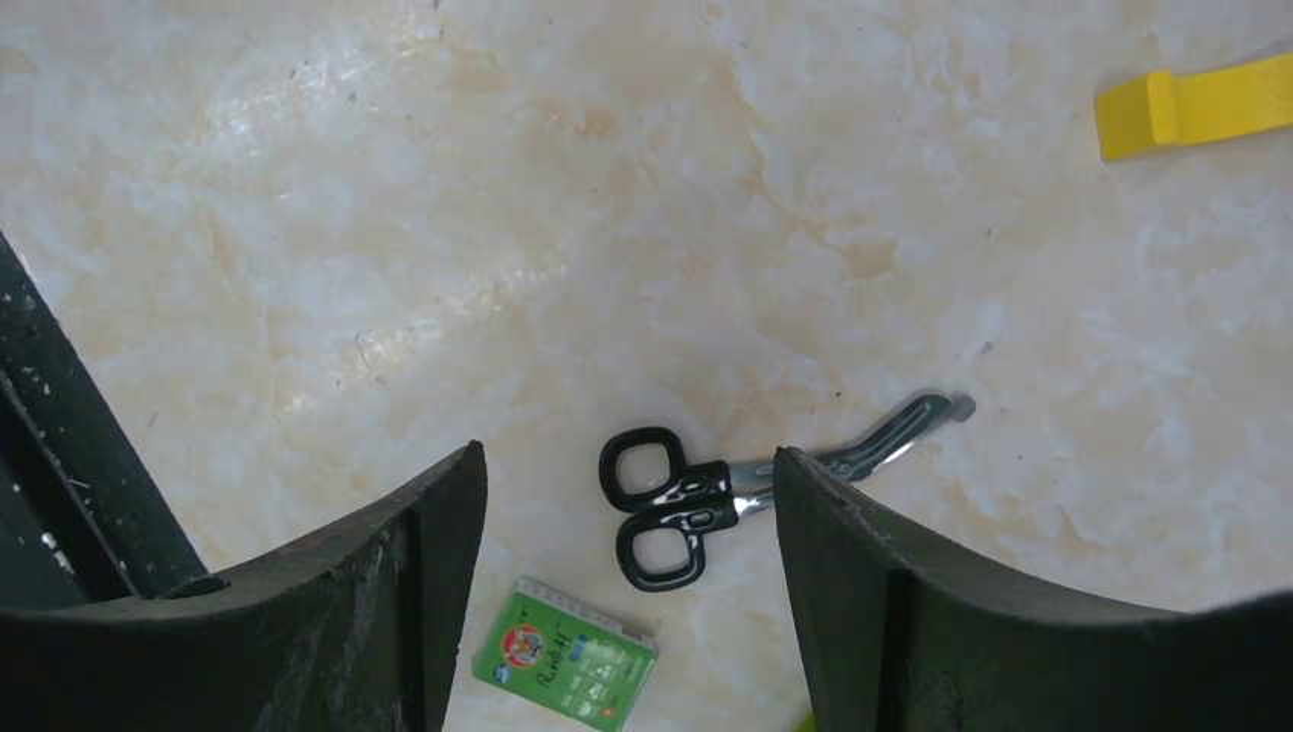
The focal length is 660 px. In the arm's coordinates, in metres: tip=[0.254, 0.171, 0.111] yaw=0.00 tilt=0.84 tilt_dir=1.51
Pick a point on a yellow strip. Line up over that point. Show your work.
Yellow strip: pixel (1161, 113)
Spot straight below the gripper: (618, 415)
Offset right in the picture ≈ 0.186 m
Offset up in the picture ≈ 0.106 m
Picture right, in the arm's axes = (cos(yaw), sin(yaw)) = (cos(0.00), sin(0.00)) = (1.000, 0.000)
Picture up, in the arm's axes = (-sin(yaw), cos(yaw)) = (0.000, 1.000)
Move = offset right × picture right + offset up × picture up = 0.186 × (1.000, 0.000) + 0.106 × (0.000, 1.000) = (0.186, 0.106) m
Goal = tip + move = (0.254, 0.171) + (0.186, 0.106) = (0.440, 0.277) m
Distance to move = √(0.186² + 0.106²) = 0.214 m
Lined up already (within 0.02 m)? 0.214 ≥ 0.02, so no
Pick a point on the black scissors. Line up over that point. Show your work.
Black scissors: pixel (693, 507)
Spot straight below the gripper: (618, 415)
Offset right in the picture ≈ 0.028 m
Offset up in the picture ≈ -0.035 m
Picture right, in the arm's axes = (cos(yaw), sin(yaw)) = (cos(0.00), sin(0.00)) = (1.000, 0.000)
Picture up, in the arm's axes = (-sin(yaw), cos(yaw)) = (0.000, 1.000)
Move = offset right × picture right + offset up × picture up = 0.028 × (1.000, 0.000) + (-0.035) × (0.000, 1.000) = (0.028, -0.035) m
Goal = tip + move = (0.254, 0.171) + (0.028, -0.035) = (0.282, 0.136) m
Distance to move = √(0.028² + (-0.035)²) = 0.045 m
Lined up already (within 0.02 m)? 0.045 ≥ 0.02, so no
